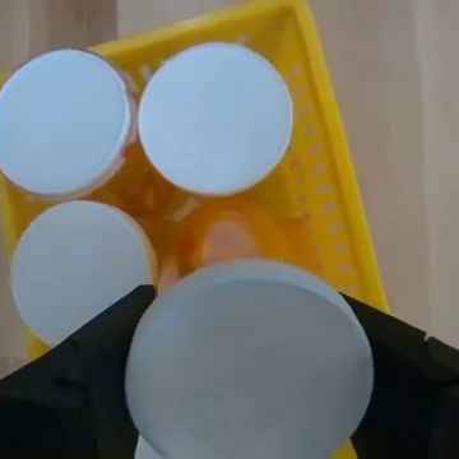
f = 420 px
For the white cap at (214, 119), the width is 0.04 m.
The distance between the lens and the white cap at (214, 119) is 0.12 m.
